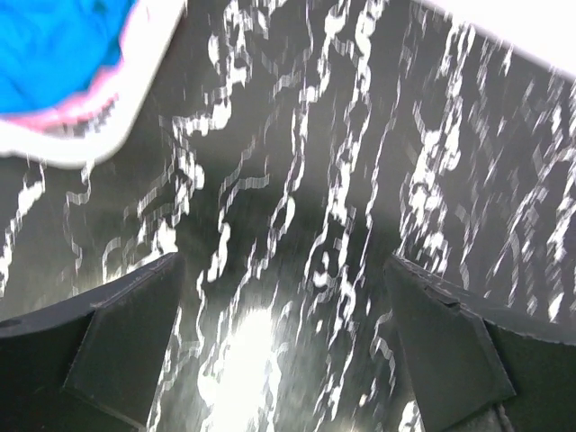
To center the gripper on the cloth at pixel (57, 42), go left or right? Pretty sure it's left.
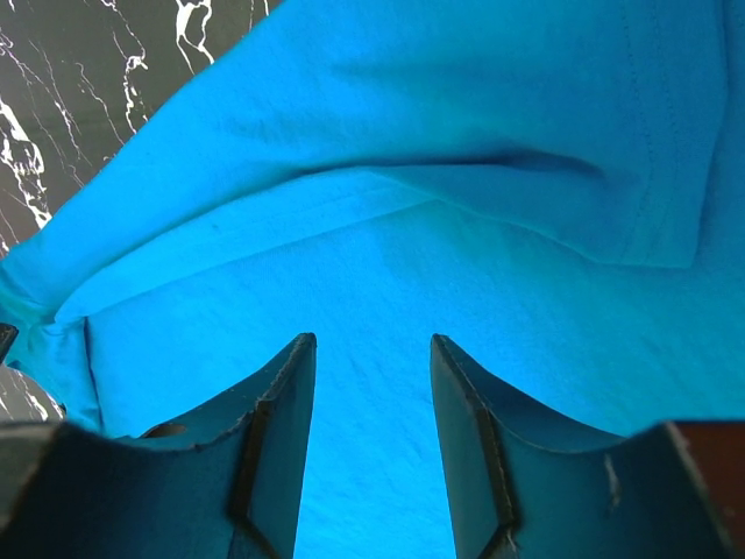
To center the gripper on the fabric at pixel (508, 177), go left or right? Pretty sure it's right.
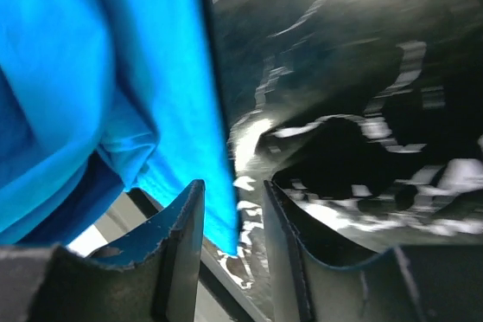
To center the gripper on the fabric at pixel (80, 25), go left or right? Pretty sure it's left.
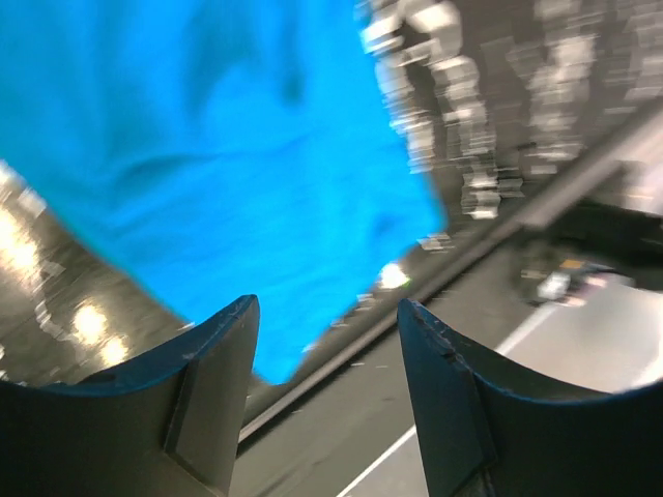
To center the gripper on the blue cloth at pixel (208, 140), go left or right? Pretty sure it's left.
